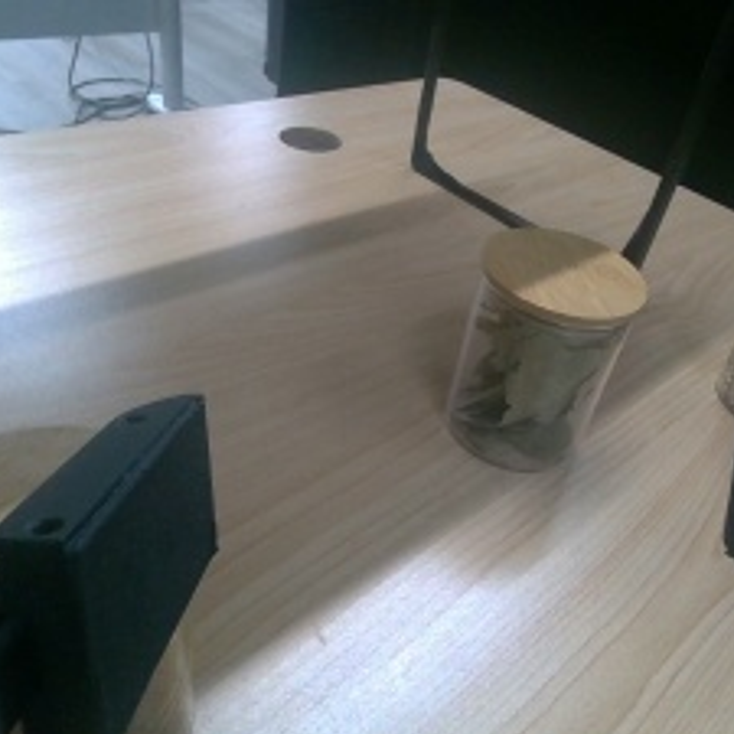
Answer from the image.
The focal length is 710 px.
For a person standing where the camera is and facing the same way, which hand, left or right, is farther from the jar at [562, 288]?
Options: right | left
-> left
Left or right: which direction should I push the jar to close its gap with the photo's centre line?
Options: left | right
-> left
